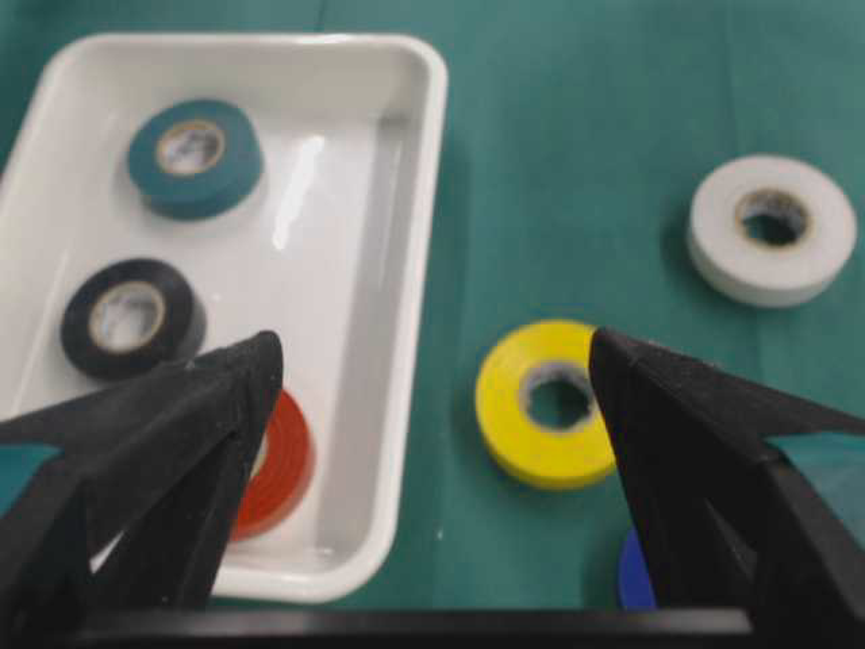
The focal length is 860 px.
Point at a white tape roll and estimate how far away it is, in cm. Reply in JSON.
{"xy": [773, 223], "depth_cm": 43.1}
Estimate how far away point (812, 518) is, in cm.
8.8
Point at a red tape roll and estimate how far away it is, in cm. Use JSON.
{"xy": [277, 487], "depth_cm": 37.1}
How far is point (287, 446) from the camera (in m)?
0.38
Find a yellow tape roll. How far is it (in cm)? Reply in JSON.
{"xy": [550, 459], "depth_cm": 37.0}
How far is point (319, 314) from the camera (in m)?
0.43
